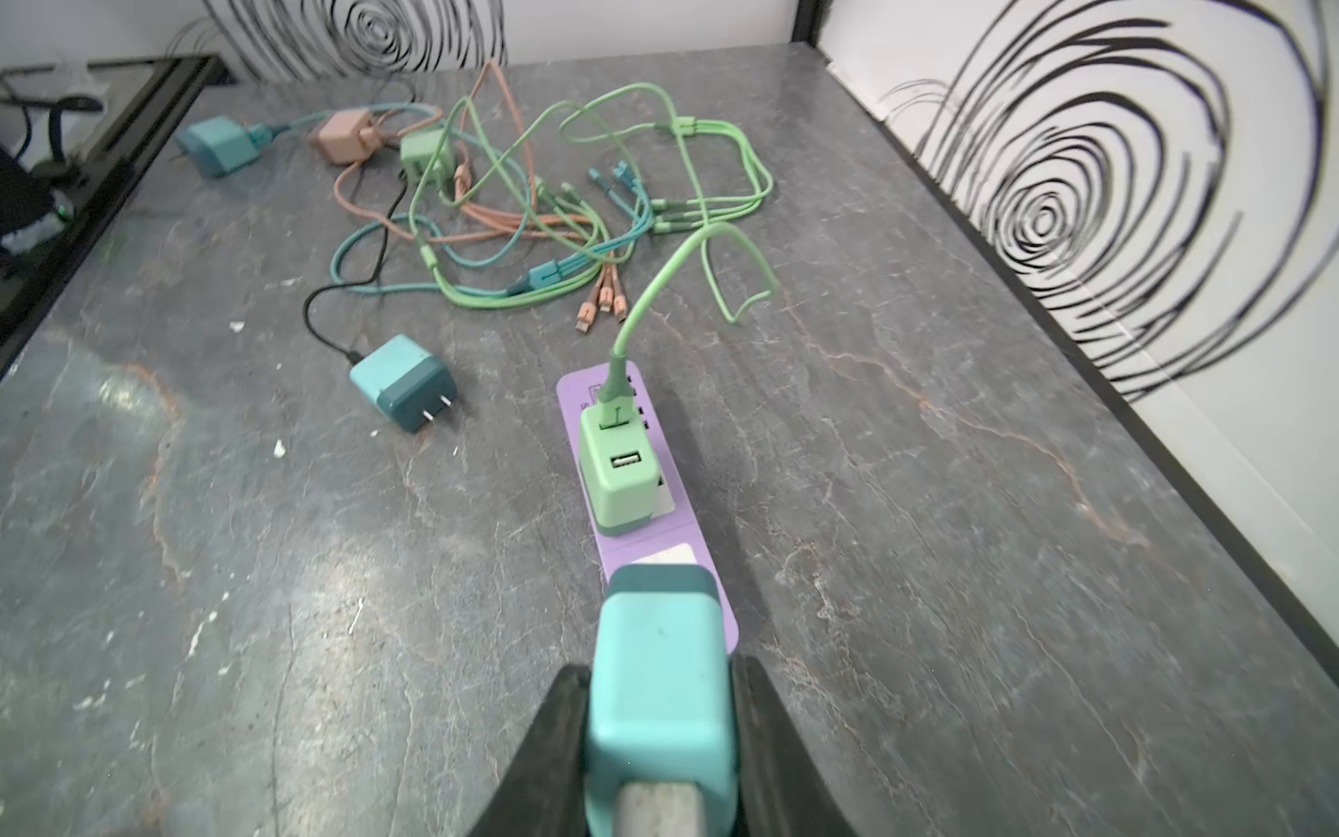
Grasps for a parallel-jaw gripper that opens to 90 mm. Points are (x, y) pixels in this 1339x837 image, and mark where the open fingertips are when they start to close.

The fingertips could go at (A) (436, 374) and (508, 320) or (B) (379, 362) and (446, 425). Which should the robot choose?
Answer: B

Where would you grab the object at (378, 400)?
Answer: [[365, 421], [449, 361]]

